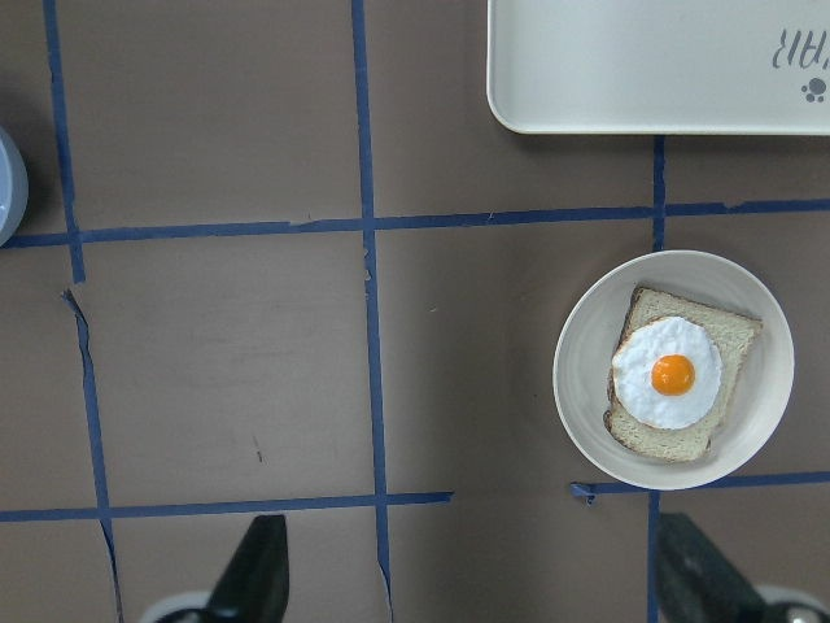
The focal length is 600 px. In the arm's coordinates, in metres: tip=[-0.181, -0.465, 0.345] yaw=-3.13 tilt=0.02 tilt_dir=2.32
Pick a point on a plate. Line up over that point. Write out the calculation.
Plate: at (577, 378)
Where the gripper would land: (426, 330)
Offset right in the picture ≈ 0.128 m
Offset up in the picture ≈ -0.041 m
Picture right, in the arm's axes = (cos(yaw), sin(yaw)) = (cos(-3.13), sin(-3.13)) = (-1.000, -0.012)
Picture up, in the arm's axes = (-sin(yaw), cos(yaw)) = (0.012, -1.000)
Move = offset right * picture right + offset up * picture up = 0.128 * (-1.000, -0.012) + (-0.041) * (0.012, -1.000) = (-0.128, 0.039) m
New position = tip + move = (-0.181, -0.465) + (-0.128, 0.039) = (-0.309, -0.426) m
Distance to move = sqrt((-0.128)^2 + 0.039^2) = 0.134 m
Lined up to begin with (within 0.02 m)? 0.134 >= 0.02, so no
